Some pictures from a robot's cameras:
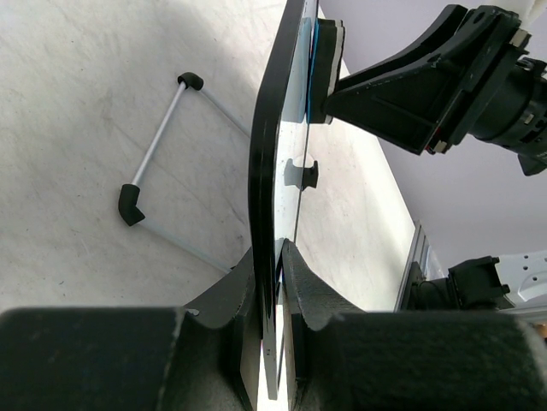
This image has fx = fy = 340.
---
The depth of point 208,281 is 243 millimeters.
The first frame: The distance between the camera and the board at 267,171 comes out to 75 millimeters.
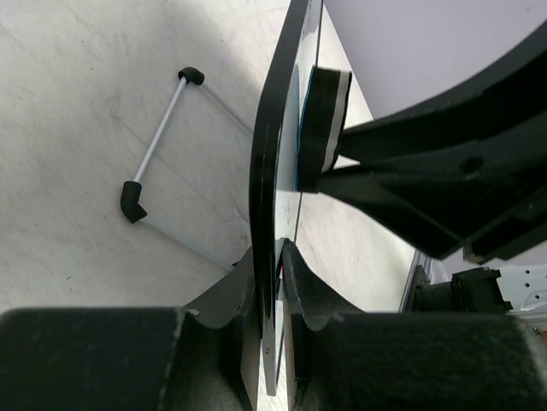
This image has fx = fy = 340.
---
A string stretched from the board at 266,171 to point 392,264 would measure 551 millimeters.
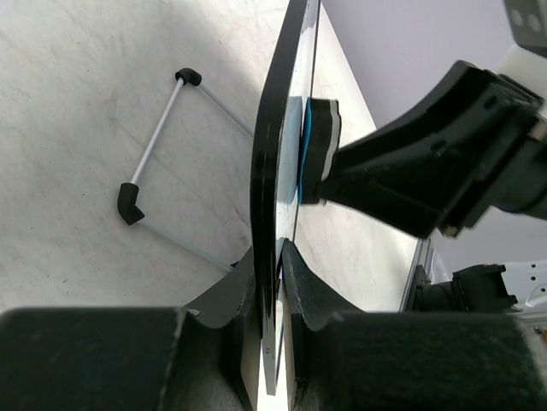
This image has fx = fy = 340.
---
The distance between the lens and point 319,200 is 232 millimeters.
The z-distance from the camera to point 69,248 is 174 millimeters.
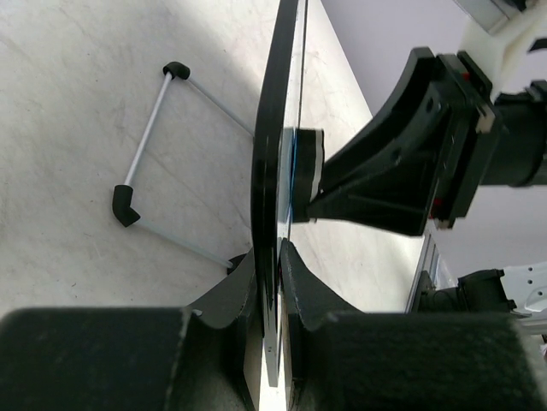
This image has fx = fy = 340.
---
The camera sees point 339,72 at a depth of 706 millimeters.
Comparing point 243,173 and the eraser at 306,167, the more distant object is point 243,173.
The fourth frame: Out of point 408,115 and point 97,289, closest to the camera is point 97,289.
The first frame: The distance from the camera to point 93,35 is 228 millimeters.
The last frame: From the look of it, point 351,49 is 824 millimeters from the camera.
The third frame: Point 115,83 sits 229 millimeters from the camera.
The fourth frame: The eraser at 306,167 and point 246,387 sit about 165 millimeters from each other.
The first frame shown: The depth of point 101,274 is 183 millimeters.
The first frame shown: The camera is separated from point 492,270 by 520 millimeters.
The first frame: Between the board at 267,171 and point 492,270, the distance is 570 millimeters.
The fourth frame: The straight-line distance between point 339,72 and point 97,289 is 665 millimeters.
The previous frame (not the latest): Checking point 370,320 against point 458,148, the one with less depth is point 370,320.
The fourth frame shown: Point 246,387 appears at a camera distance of 67 millimeters.
